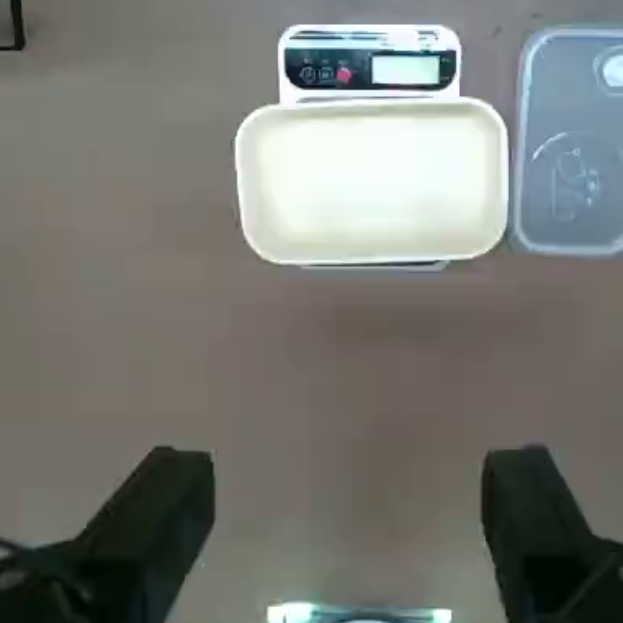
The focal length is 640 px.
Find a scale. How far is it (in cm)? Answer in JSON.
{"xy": [327, 61], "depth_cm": 51.4}
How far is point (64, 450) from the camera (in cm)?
63.5
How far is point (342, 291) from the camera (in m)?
0.58
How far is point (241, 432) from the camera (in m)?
0.62
